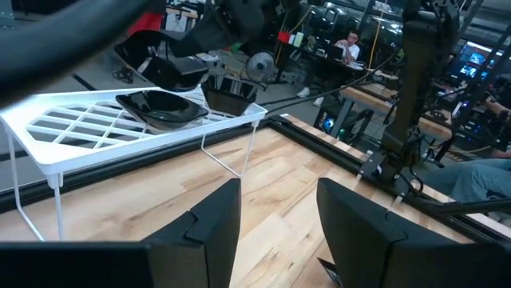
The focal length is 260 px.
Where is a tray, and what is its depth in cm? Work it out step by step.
Pixel: (164, 108)
Edge pixels: (117, 95), (193, 121)
Apparent span = sqrt((193 - 117)^2 + (121 - 95)^2) = 80 px
Real span: about 10.4 cm
Distance from the camera = focal length * real span / apparent span = 260 * 10.4 / 80 = 33.8 cm
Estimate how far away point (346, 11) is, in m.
4.05
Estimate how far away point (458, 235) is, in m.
0.59
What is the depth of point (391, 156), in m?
0.68
